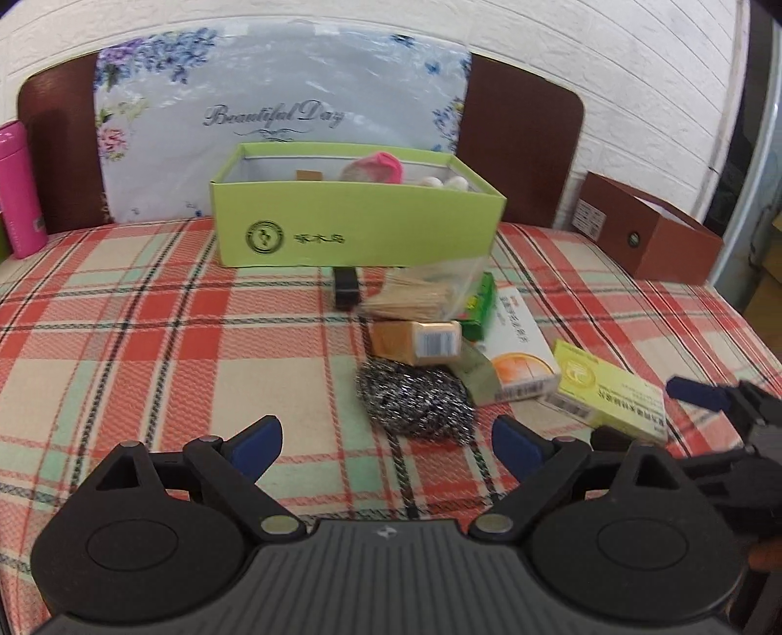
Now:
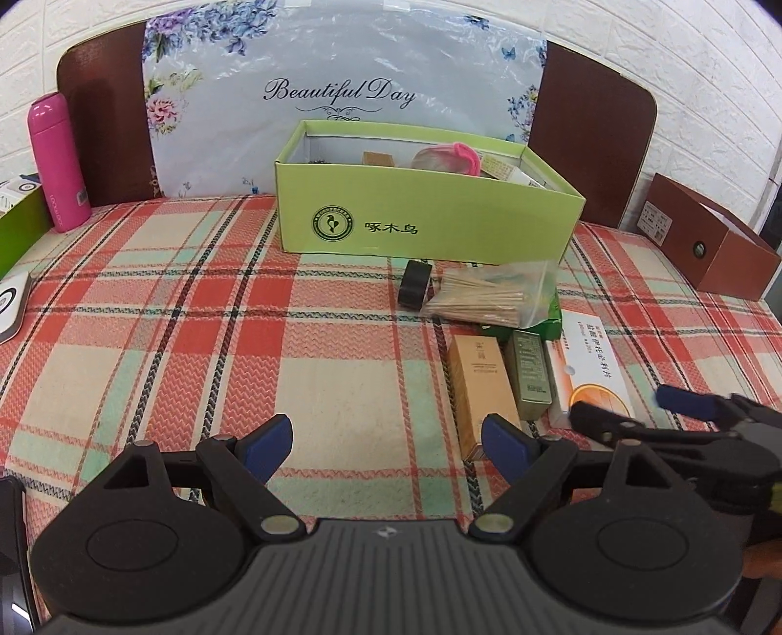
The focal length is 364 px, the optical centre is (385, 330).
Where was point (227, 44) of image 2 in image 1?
[171, 73]
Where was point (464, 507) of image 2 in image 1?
[391, 485]
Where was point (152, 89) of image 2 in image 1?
[103, 118]
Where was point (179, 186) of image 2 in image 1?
[128, 212]
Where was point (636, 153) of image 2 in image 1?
[565, 154]
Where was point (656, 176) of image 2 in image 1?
[588, 175]
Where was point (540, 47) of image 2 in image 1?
[464, 59]
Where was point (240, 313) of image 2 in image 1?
[182, 323]
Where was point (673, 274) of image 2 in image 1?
[608, 265]
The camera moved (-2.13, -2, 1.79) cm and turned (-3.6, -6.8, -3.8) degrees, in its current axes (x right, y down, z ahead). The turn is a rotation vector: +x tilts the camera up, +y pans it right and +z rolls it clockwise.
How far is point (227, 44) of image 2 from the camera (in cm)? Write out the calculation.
Match in image 1: (171, 73)
Lens distortion: too large to triangulate
Depth ≈ 28.4 cm
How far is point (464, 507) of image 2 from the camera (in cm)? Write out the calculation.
Match in image 1: (391, 485)
Lens distortion: too large to triangulate
Depth ≈ 17.7 cm
